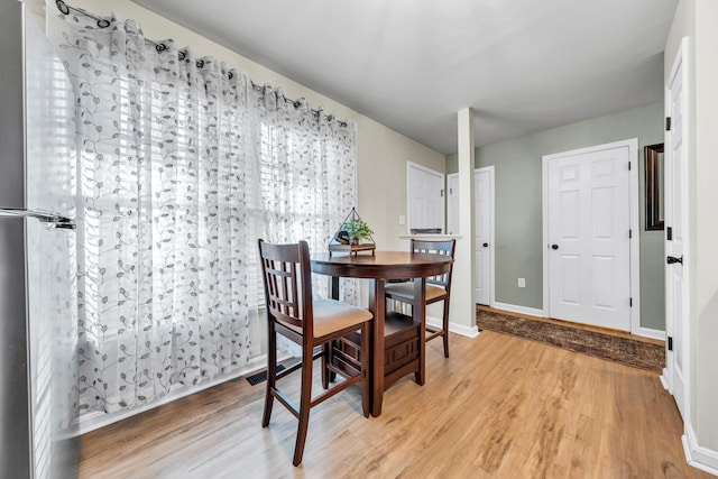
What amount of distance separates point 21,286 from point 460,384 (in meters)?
2.20

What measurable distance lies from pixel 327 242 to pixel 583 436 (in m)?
2.14

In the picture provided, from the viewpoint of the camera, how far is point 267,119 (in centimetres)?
211

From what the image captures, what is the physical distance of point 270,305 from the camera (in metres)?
1.47

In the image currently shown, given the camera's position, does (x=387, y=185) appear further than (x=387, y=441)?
Yes

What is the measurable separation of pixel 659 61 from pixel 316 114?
2770mm

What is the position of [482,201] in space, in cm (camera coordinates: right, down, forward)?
(187, -58, 409)

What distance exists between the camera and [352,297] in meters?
2.79

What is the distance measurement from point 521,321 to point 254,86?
3.75 meters

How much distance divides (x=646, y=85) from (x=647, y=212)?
1.22m

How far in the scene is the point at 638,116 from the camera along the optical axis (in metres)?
2.86

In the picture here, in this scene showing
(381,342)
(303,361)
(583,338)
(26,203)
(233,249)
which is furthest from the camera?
(583,338)

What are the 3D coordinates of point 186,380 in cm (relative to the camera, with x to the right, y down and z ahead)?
(-108, 89, 170)

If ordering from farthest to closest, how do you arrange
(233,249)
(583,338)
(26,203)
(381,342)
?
(583,338), (233,249), (381,342), (26,203)

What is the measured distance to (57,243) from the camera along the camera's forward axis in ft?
3.25

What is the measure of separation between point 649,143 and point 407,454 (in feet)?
12.3

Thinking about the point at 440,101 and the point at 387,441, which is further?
the point at 440,101

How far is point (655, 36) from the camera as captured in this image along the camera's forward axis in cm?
184

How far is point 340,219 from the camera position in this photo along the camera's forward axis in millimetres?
2709

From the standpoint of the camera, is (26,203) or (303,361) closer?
(26,203)

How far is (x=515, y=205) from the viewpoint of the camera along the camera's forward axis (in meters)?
3.76

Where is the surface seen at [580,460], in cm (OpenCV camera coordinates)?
(104, 104, 127)

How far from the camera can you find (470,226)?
287 cm
